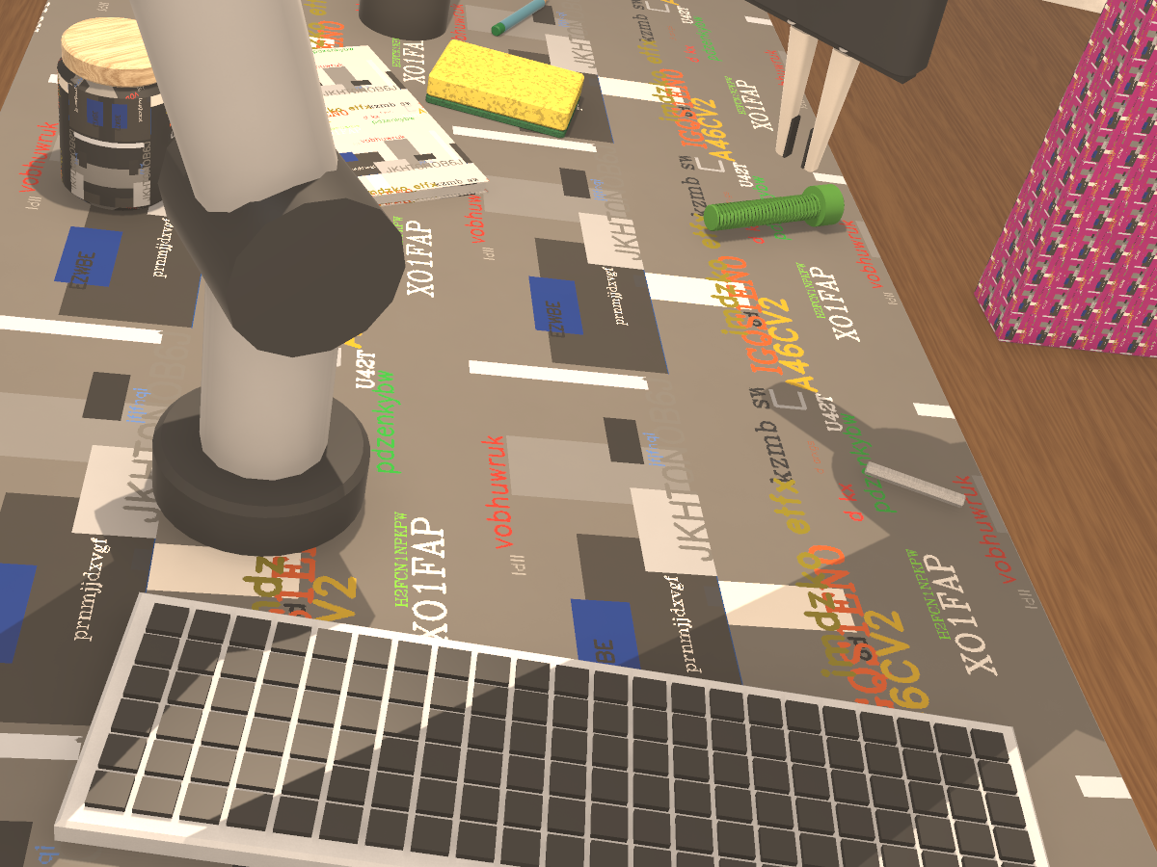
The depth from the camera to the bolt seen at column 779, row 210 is 42 inches.
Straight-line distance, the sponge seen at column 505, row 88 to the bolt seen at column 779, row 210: 9 inches.
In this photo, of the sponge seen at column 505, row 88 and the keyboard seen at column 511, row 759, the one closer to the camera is the keyboard.
